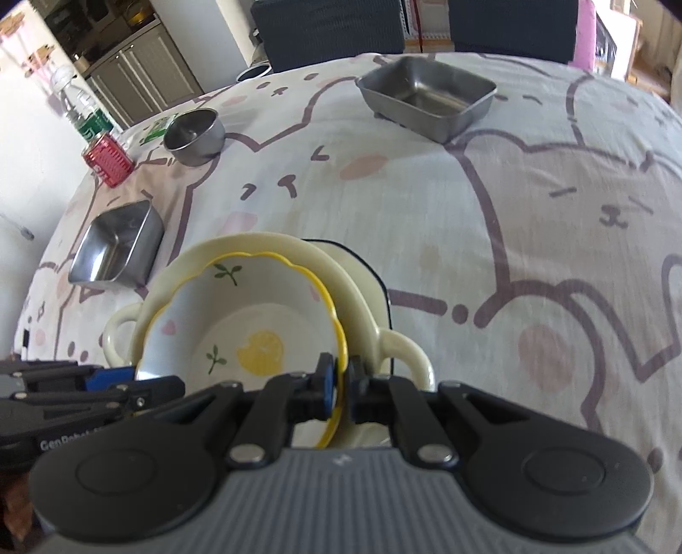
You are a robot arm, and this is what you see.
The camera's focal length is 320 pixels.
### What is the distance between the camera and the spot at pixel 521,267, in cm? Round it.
Roughly 22 cm

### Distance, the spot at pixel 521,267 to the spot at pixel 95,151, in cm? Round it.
Roughly 62 cm

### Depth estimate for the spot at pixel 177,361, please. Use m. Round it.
Roughly 0.19 m

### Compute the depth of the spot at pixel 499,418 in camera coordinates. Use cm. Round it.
Roughly 7 cm

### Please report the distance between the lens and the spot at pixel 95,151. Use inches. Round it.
Roughly 15 in

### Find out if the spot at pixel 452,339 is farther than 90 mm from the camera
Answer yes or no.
Yes

